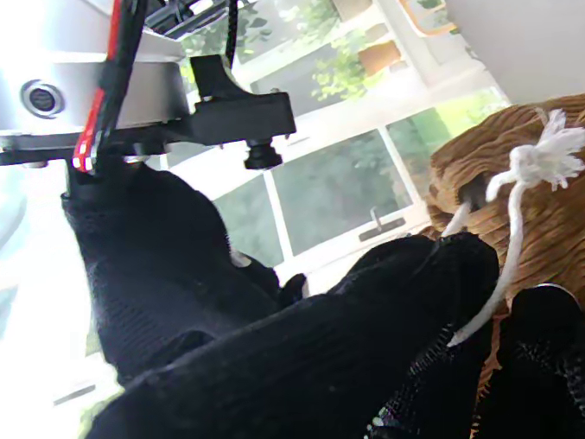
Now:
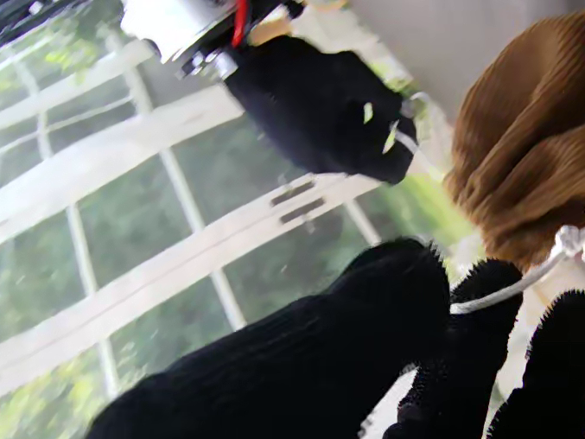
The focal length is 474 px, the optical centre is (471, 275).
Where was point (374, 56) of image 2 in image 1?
[478, 87]
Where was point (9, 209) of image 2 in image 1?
hidden
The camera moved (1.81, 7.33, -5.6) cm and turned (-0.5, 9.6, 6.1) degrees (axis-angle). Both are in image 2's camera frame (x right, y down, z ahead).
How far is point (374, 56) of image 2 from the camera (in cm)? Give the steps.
In image 1: (478, 87)
Lens distortion: small
Without the rotation = (478, 87) rotated by (0.5, -9.6, -6.1) degrees = (377, 84)
Shift in y = 84 - 56 = 28 px
Pixels from centre = 84 - 275 = -191 px
Depth = (focal length × move down - pixels from centre × move ahead) / shift = (474 × 7.33 - (-191) × (-5.6)) / 28 = (3474.42 - 1069.6) / 28 = 2404.82 / 28 = 85.9 cm
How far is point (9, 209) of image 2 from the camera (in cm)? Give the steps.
In image 1: hidden, so can't triangulate
Estimated depth ≈ 77.7 cm
